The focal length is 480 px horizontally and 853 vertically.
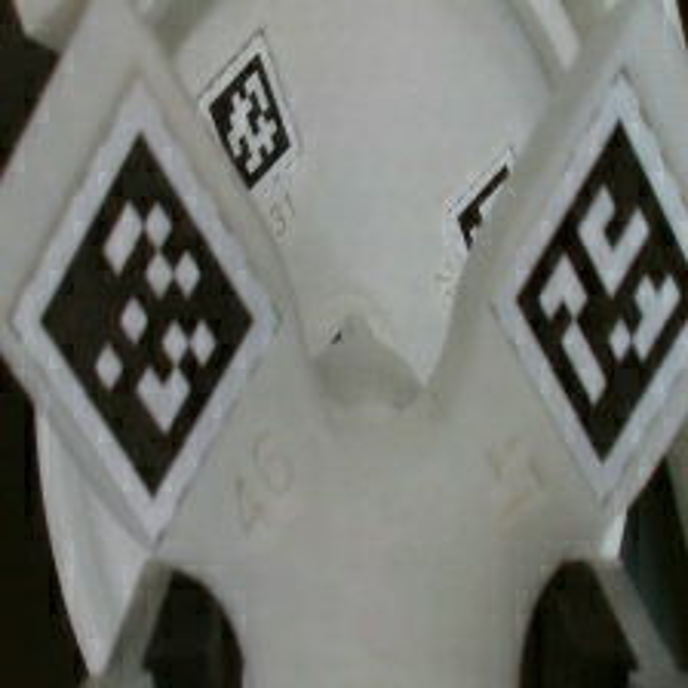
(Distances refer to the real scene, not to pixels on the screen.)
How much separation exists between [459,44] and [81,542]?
0.162 meters

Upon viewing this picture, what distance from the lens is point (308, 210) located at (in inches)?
6.67

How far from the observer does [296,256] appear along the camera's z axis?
0.166 m

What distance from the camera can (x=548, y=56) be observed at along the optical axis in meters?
0.164

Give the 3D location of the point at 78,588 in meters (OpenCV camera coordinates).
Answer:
(-0.091, 0.047, 0.164)

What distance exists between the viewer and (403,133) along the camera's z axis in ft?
0.563

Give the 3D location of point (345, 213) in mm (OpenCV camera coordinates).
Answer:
(-1, -25, 173)

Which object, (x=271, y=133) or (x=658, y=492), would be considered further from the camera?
(x=658, y=492)

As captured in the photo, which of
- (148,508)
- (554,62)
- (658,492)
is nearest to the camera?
(148,508)

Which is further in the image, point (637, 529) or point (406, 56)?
point (637, 529)

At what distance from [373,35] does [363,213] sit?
3.4 cm

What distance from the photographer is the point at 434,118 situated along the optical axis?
17.2cm

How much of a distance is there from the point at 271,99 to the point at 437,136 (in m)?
0.059

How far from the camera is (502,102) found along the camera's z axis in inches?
6.77

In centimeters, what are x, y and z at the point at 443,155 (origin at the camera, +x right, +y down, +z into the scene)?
(3.4, -3.7, 17.3)

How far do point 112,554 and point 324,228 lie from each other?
0.328 feet

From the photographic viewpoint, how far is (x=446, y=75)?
17.1 cm

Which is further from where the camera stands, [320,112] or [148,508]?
[320,112]

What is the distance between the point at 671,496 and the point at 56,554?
0.226 meters

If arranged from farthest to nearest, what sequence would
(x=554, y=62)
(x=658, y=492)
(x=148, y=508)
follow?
1. (x=658, y=492)
2. (x=554, y=62)
3. (x=148, y=508)

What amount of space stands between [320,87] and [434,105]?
0.040 metres

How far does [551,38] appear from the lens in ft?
0.526

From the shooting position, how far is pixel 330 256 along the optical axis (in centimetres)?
17.0
